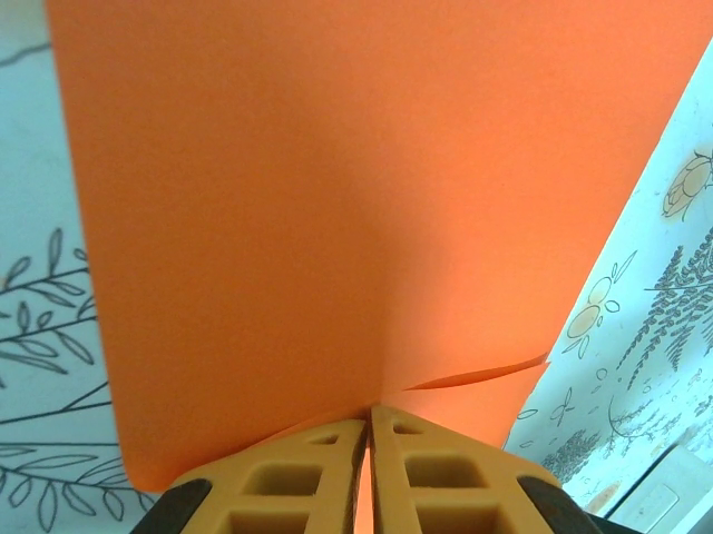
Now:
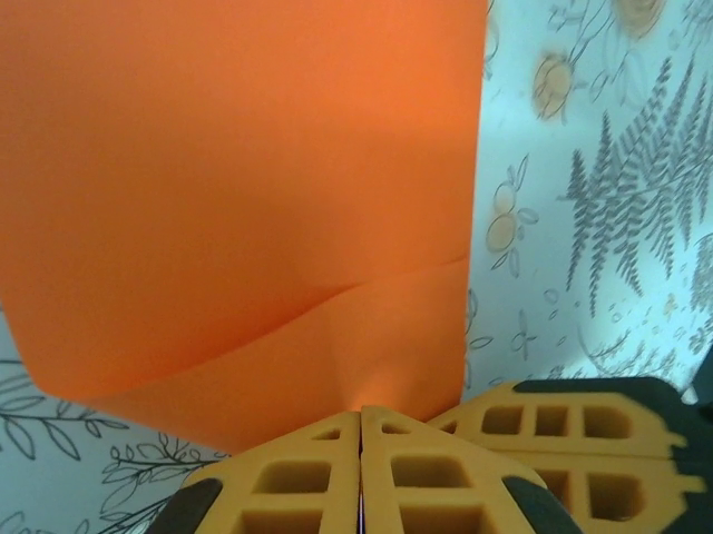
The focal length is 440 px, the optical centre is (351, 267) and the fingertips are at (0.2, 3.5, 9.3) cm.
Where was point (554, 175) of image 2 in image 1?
[651, 268]
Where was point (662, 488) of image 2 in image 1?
out of view
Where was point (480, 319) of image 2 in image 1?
[535, 395]
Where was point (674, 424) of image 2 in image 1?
out of view
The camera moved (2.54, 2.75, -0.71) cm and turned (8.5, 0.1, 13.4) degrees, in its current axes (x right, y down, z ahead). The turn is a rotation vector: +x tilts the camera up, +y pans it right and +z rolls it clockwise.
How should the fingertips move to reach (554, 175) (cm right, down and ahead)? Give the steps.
Match in image 1: (651, 268)
Lens distortion: small
With the camera's turn undone = (651, 268) rotated by (-8.5, -0.1, -13.4) degrees = (649, 263)
Disparity in x = 649 - 554 = 95 px
Pixels from centre = 649 - 351 = 298 px
Depth = (focal length · move right - pixels from centre · move ahead) / disparity = (440 · 2.54 - 298 · (-0.71)) / 95 = (1117.6 - (-211.58)) / 95 = 1329.18 / 95 = 14.0 cm
Right of the camera = (x - centre x) · depth / focal length = (554 - 351) · 14.0 / 440 = 6.5 cm
Down from the camera = (y - centre y) · depth / focal length = (175 - 267) · 14.0 / 440 = -2.9 cm
From the fingertips = (right, down, depth) - fingertips = (6.5, -2.9, 14.0) - (0.2, 3.5, 9.3) = (6.3, -6.4, 4.7) cm
Between the fingers? no
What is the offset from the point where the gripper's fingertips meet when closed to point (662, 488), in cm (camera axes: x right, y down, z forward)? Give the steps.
Match in image 1: out of view, so can't triangulate
Depth by eye ≈ 8.5 cm
Right of the camera = (x - centre x) · depth / focal length = (662 - 351) · 8.5 / 440 = 6.0 cm
Down from the camera = (y - centre y) · depth / focal length = (488 - 267) · 8.5 / 440 = 4.3 cm
From the fingertips = (right, down, depth) - fingertips = (6.0, 4.3, 8.5) - (0.2, 3.5, 9.3) = (5.8, 0.8, -0.8) cm
Between the fingers? no
